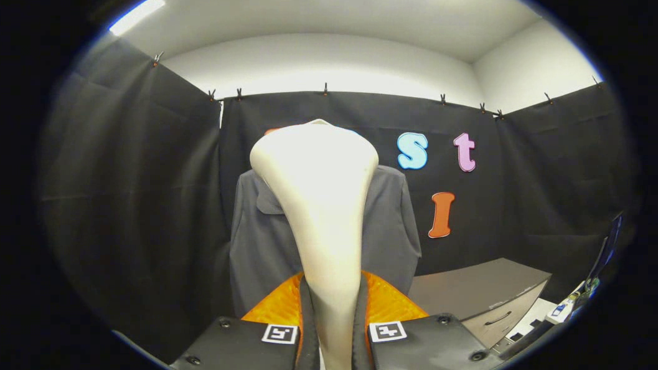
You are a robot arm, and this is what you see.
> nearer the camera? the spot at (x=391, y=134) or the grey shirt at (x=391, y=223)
Looking at the spot at (x=391, y=134) and the grey shirt at (x=391, y=223), what sits nearer the lens is the grey shirt at (x=391, y=223).
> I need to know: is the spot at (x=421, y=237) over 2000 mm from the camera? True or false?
False.
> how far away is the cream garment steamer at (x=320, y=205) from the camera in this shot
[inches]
Relative to the camera, the cream garment steamer at (x=320, y=205) sits at a depth of 4.6 in.
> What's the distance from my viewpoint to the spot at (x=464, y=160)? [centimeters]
Looking through the camera, the spot at (x=464, y=160) is about 110.1 cm away.
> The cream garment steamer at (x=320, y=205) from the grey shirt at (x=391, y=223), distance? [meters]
As the crow flies, the cream garment steamer at (x=320, y=205) to the grey shirt at (x=391, y=223) is 0.366 m.
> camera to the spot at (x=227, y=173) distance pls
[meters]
In this image, the depth of the spot at (x=227, y=173) is roughly 1.100 m.
